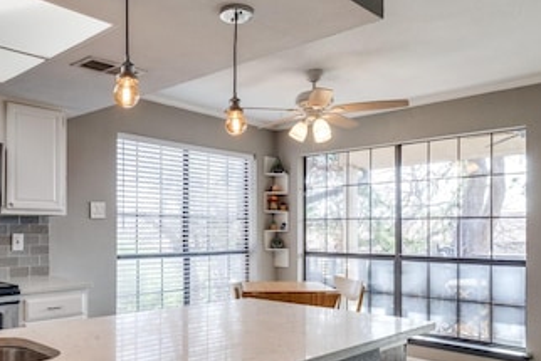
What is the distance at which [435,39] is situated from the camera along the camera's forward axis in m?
3.37

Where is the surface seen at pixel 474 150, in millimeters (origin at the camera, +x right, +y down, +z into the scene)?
(1701, -237, 4636)

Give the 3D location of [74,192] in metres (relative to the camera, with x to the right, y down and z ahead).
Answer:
(-1.50, 0.09, 3.84)

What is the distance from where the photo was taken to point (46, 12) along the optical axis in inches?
99.1

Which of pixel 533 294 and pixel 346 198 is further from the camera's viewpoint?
pixel 346 198

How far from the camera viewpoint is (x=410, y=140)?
4.89m

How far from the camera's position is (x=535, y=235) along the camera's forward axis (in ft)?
13.8

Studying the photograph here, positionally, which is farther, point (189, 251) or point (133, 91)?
point (189, 251)

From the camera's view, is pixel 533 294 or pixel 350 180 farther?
pixel 350 180

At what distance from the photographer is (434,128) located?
15.7 ft

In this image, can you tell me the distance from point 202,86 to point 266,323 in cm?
267

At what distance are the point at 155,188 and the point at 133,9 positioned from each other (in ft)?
8.58

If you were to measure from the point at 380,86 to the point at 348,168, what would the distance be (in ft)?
3.80

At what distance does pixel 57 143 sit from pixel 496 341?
380cm

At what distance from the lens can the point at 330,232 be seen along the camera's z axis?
543 centimetres

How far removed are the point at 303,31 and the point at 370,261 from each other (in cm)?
327

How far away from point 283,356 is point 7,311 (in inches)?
84.0

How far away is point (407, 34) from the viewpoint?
10.7 ft

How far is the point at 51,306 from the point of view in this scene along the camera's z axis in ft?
10.2

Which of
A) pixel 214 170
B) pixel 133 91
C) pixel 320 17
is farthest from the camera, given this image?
pixel 214 170

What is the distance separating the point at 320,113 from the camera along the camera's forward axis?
351 centimetres

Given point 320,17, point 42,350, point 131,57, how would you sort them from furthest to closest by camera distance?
point 131,57 → point 320,17 → point 42,350

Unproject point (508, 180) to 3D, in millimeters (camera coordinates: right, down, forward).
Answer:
(1904, 18, 4455)
